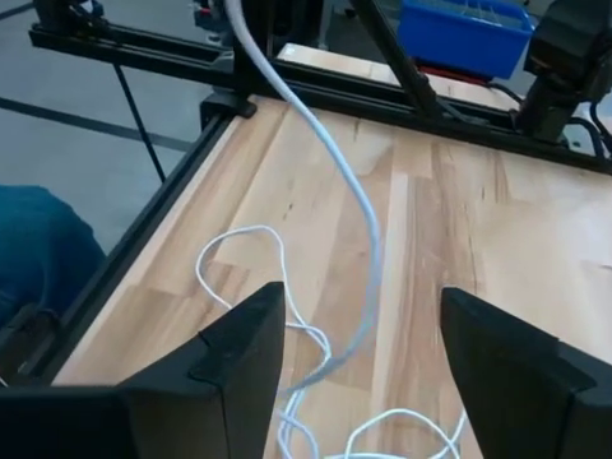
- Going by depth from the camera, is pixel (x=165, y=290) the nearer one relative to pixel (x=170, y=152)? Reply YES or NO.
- YES
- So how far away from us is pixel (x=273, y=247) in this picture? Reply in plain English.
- The range from the camera to pixel (x=273, y=247) is 33.4 centimetres.
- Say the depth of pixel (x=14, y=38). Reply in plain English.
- Relative to the camera, pixel (x=14, y=38) sits at a depth of 213.2 centimetres.
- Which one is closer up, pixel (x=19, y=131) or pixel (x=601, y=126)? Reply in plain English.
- The nearer to the camera, of pixel (x=19, y=131) and pixel (x=601, y=126), is pixel (x=601, y=126).
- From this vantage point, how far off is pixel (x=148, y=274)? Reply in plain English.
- From where the picture was taken, pixel (x=148, y=274) is about 30.2 centimetres away.
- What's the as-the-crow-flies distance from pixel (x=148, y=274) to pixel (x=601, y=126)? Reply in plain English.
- The distance separating pixel (x=148, y=274) and pixel (x=601, y=126) is roughly 51.2 centimetres.
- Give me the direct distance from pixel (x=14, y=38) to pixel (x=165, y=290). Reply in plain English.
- The actual distance between pixel (x=14, y=38) and pixel (x=165, y=290) is close to 249.4 centimetres.
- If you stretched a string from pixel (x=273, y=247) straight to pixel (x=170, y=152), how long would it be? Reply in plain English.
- Pixel (x=273, y=247) and pixel (x=170, y=152) are 143.0 centimetres apart.
